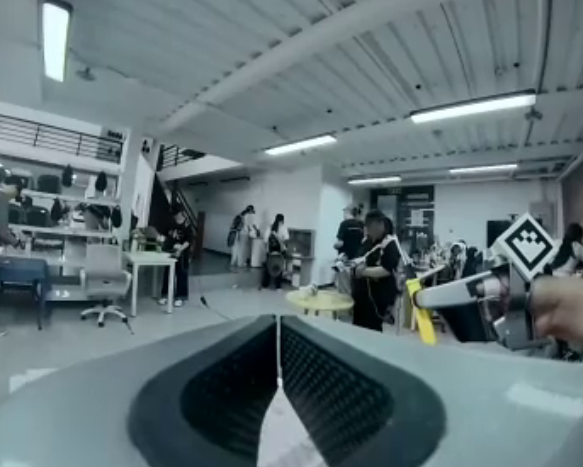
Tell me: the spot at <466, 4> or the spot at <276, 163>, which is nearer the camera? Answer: Of the spot at <276, 163> and the spot at <466, 4>, the one nearer the lens is the spot at <466, 4>.
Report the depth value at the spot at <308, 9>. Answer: The picture puts the spot at <308, 9> at a depth of 1.41 m.
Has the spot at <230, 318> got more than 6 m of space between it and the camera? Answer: no
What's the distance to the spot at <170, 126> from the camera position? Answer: From the lens, the spot at <170, 126> is about 3.36 m away.
